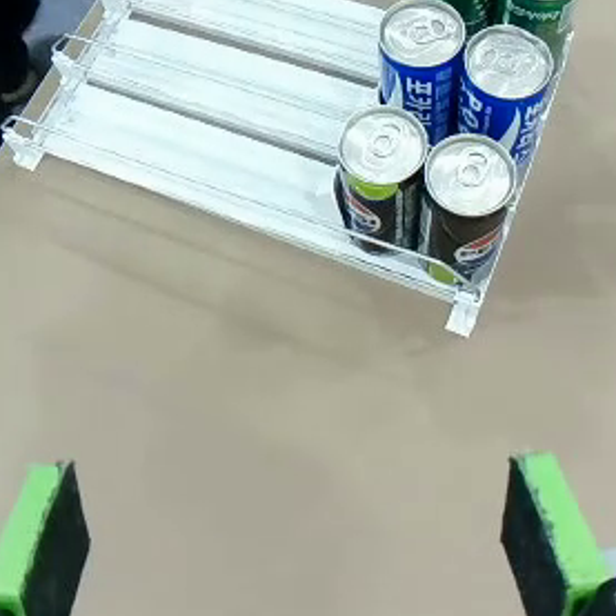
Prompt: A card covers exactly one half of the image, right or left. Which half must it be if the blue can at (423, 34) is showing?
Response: left

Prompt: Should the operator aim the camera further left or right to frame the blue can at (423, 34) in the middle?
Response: right

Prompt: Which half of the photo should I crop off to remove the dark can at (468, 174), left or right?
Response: right

